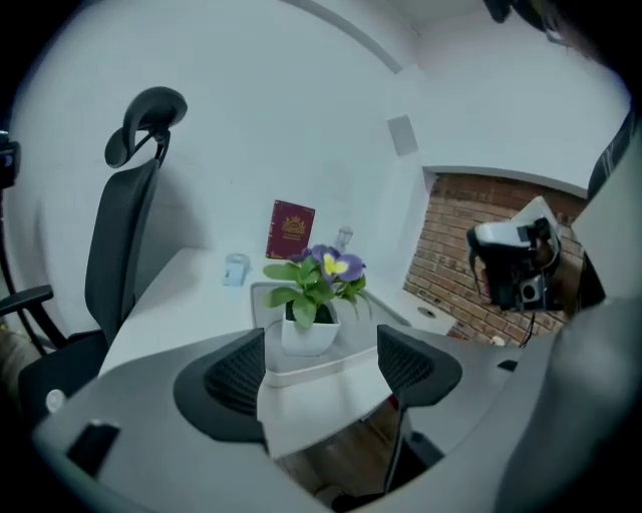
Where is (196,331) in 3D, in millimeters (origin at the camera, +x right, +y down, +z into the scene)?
(-186, 112, 172)

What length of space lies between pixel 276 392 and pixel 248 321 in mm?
131

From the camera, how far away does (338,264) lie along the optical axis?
0.492 ft

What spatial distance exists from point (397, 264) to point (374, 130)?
755mm

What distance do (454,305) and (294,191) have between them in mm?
984

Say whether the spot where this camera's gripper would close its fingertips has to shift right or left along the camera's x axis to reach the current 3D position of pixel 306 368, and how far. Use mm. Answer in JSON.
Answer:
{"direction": "left", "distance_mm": 26}

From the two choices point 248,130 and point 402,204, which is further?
point 402,204

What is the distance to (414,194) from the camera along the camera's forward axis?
0.734 metres

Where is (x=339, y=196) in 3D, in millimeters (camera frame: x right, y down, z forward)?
(81, -274, 672)

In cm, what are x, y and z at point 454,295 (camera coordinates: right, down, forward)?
(72.3, 21.5, 65.4)

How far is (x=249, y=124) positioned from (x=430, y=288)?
3.833ft

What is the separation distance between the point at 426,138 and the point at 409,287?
928mm

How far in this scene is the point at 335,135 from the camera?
55.9cm

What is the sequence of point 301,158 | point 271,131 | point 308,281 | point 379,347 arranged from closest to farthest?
point 379,347 → point 308,281 → point 271,131 → point 301,158

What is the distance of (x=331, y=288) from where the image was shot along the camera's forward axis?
0.155 metres

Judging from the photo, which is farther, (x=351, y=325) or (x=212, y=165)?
(x=212, y=165)

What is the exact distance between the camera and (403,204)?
0.751m

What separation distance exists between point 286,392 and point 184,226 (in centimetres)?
56.7

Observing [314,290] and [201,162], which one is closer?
[314,290]

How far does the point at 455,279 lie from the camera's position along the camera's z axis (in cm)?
66.1

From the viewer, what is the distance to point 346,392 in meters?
0.150

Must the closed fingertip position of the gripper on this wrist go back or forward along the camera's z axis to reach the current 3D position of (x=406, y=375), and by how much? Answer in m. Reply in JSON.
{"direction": "back", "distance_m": 0.056}

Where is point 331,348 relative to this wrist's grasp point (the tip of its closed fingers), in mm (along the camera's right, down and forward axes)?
(5, 77, 84)

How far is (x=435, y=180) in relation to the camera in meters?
0.764

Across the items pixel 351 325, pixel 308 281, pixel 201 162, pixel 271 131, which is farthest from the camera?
pixel 271 131

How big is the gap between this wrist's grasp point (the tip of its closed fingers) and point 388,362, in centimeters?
5.0

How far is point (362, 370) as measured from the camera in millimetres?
188
